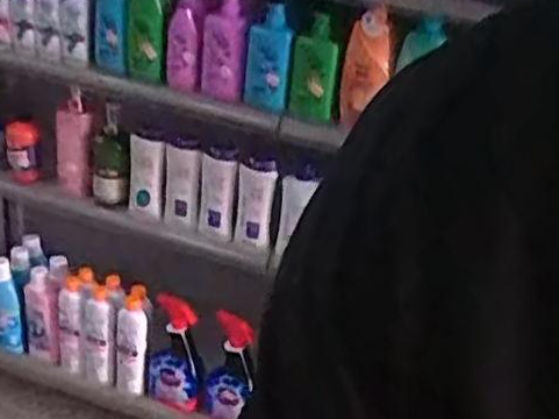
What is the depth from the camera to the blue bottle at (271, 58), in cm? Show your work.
Opposite edges: (274, 3), (262, 109)
Real size across the view: about 23.6 cm
Size in pixels = sqrt((274 - 262)^2 + (109 - 3)^2) = 107 px
Focal length: about 790 px
Depth = focal length * real size / size in pixels = 790 * 23.6 / 107 = 174.2 cm
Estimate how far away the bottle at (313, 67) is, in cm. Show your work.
Opposite edges: (319, 12), (309, 120)
Real size across the view: about 23.8 cm
Size in pixels = sqrt((319 - 309)^2 + (120 - 12)^2) = 108 px
Depth = focal length * real size / size in pixels = 790 * 23.8 / 108 = 174.1 cm
